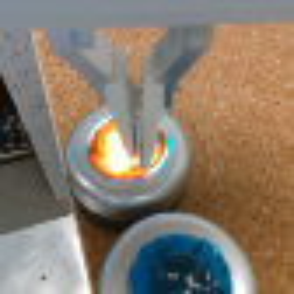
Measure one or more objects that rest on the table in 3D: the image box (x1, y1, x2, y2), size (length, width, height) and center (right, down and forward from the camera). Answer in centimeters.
silver metal canister: [66, 108, 189, 220]; [6.5, 5.6, 3.9]; [-1.0, 1.5, 20.8] cm

